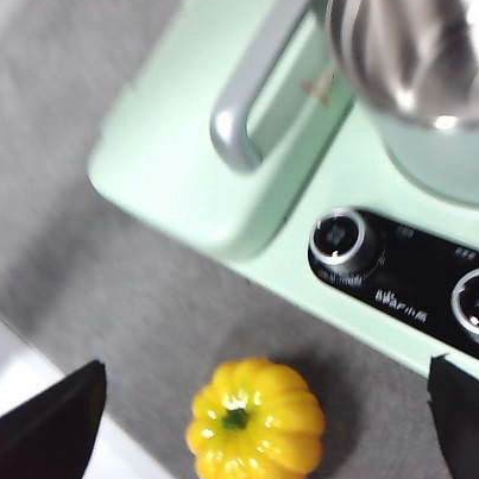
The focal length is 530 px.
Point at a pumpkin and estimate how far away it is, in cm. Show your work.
Location: (256, 430)
Edges: (192, 417), (322, 445)
Span in the image = √((322 − 192)² + (445 − 417)²) = 133 px
Actual span ≈ 7.9 cm
Depth = focal length × actual span / span in the image = 530 × 7.9 / 133 = 31.5 cm
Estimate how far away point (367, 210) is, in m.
0.31
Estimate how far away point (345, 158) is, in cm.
33.4
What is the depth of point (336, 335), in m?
0.35
